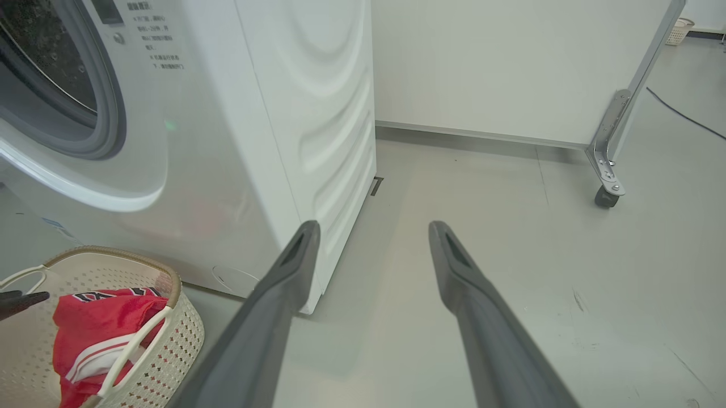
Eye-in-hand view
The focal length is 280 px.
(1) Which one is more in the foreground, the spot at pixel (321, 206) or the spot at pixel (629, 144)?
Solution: The spot at pixel (321, 206) is nearer.
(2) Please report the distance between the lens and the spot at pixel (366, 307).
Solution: It's roughly 20.1 inches from the lens.
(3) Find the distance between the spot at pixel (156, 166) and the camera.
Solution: Its depth is about 12.8 inches.
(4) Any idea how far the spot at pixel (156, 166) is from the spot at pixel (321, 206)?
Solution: My estimate is 8.6 inches.
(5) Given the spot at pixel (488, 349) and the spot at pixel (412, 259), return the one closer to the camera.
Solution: The spot at pixel (488, 349) is closest.
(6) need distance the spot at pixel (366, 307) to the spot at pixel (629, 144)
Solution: That's roughly 39.1 inches.
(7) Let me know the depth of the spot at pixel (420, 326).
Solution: Somewhere near 18.9 inches.
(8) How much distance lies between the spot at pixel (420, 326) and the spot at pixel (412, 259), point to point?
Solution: It's about 5.8 inches.
